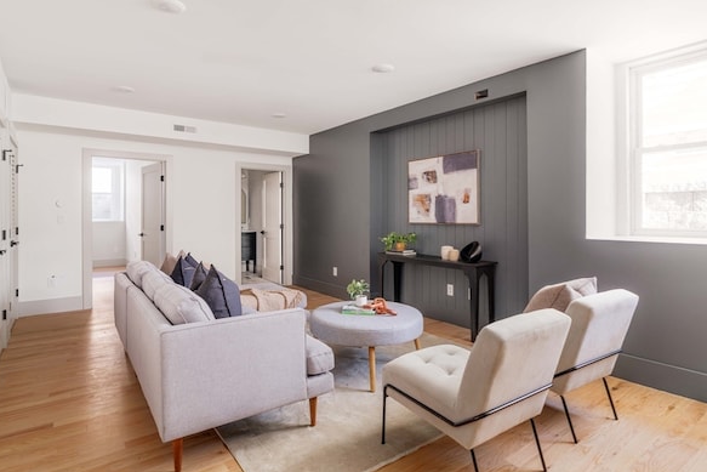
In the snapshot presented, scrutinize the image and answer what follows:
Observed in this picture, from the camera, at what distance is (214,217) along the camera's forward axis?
6251mm

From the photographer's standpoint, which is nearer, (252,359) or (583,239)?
(252,359)

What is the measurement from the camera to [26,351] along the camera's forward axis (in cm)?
363

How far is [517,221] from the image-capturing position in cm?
389

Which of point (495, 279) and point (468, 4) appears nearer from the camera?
point (468, 4)

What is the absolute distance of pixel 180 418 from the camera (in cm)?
184

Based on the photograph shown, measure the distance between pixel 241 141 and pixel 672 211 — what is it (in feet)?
16.7

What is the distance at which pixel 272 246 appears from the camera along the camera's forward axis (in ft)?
24.2

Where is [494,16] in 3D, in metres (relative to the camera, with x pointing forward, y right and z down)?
(2.69, 0.93, -1.44)

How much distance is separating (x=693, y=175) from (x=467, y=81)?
2001 millimetres

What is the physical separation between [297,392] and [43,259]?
4.55 m

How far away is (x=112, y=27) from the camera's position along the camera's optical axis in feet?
9.39

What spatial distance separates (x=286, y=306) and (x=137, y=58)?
7.87 ft

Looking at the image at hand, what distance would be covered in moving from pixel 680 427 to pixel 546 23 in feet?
8.61

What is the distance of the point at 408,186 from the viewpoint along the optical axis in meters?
5.04

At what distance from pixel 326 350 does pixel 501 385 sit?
1021 mm

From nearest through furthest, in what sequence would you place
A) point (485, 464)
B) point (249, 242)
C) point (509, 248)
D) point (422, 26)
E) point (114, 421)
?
point (485, 464)
point (114, 421)
point (422, 26)
point (509, 248)
point (249, 242)

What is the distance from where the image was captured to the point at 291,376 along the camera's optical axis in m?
2.14

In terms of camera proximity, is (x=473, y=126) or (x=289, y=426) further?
(x=473, y=126)

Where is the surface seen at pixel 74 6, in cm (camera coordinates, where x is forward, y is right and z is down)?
(260, -175, -144)

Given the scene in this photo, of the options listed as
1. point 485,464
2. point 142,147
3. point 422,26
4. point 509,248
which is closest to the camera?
point 485,464

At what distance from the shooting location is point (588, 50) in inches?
123

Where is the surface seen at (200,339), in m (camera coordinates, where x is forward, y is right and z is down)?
(1.87, -0.70, 0.47)
